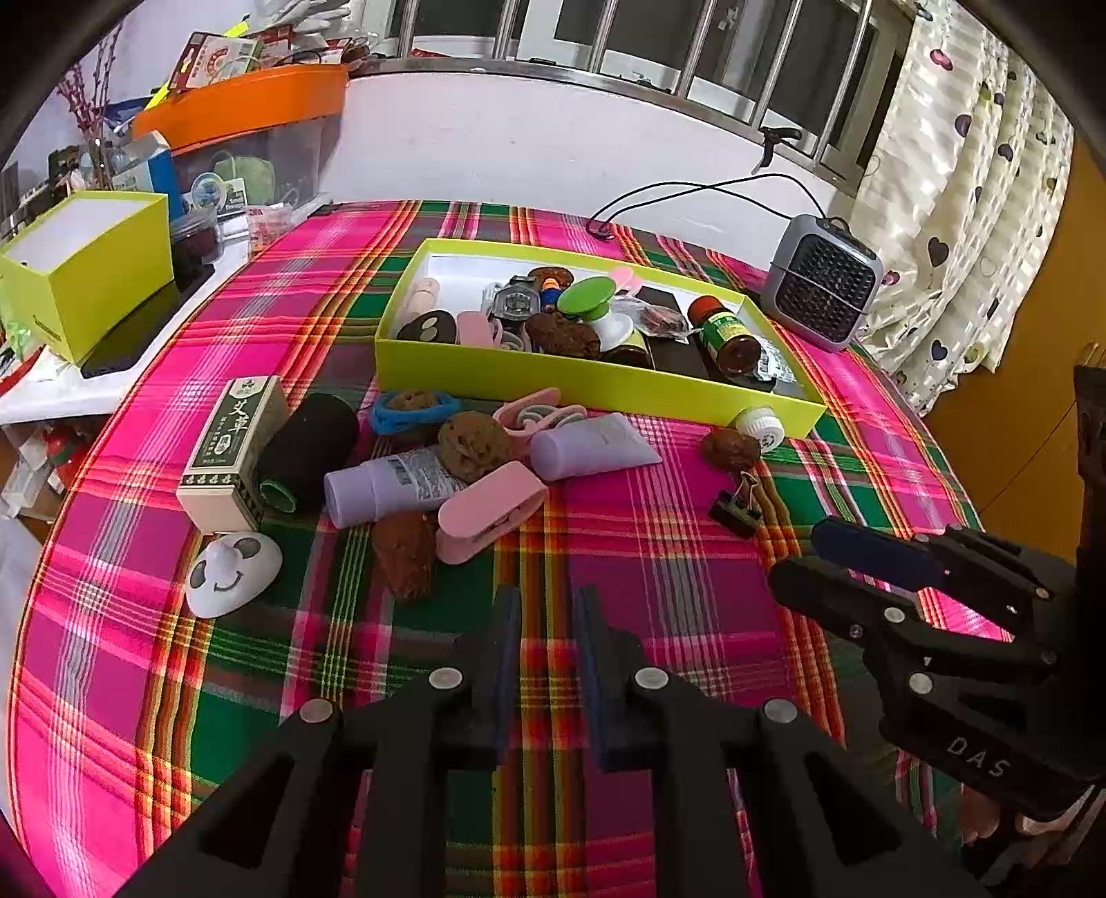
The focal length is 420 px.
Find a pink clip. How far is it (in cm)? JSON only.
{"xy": [491, 510], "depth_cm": 15.4}
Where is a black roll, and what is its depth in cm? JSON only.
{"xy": [307, 448], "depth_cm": 14.8}
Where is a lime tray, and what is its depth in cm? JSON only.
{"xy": [594, 390], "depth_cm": 22.1}
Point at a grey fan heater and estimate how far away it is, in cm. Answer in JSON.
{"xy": [819, 291], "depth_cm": 34.1}
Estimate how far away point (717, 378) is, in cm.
25.1
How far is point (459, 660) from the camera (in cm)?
8.7
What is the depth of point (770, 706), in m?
0.066
